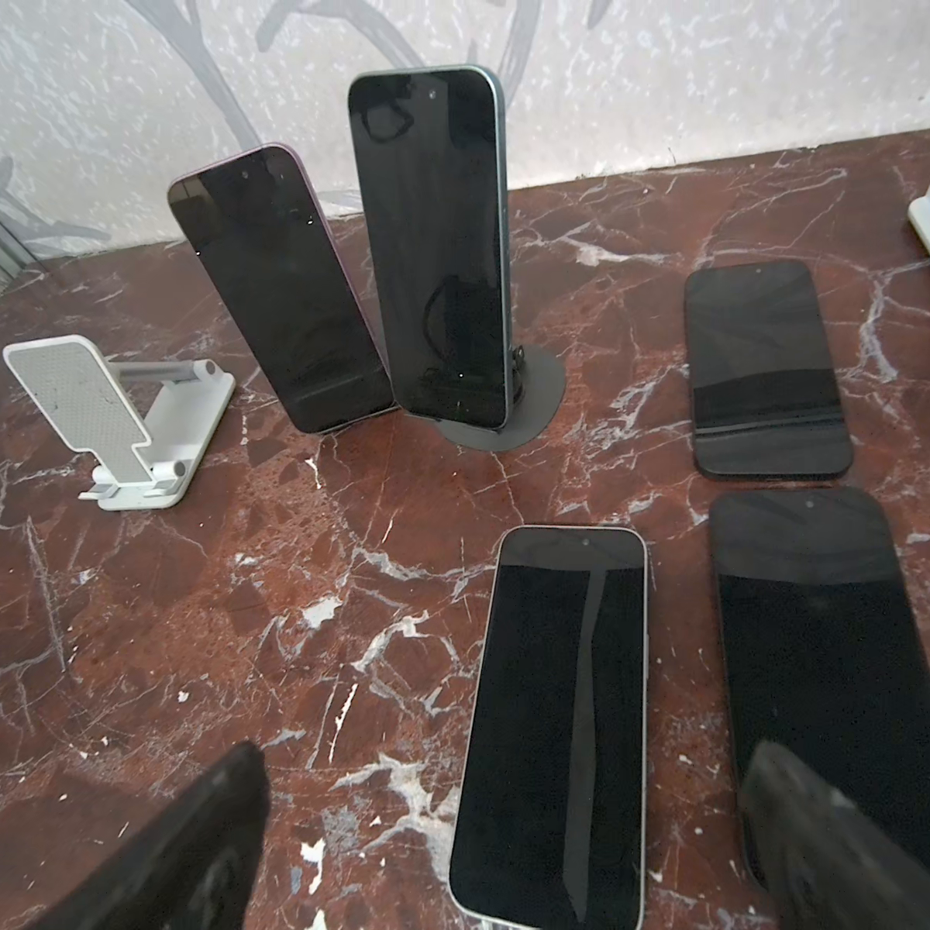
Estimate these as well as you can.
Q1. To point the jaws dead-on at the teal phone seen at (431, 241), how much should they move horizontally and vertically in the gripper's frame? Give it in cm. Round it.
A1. In the end effector's frame, pointing the fingers straight at the teal phone seen at (431, 241) calls for a shift of 3 cm to the left and 7 cm up.

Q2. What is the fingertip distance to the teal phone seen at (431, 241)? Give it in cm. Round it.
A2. About 21 cm from the teal phone seen at (431, 241).

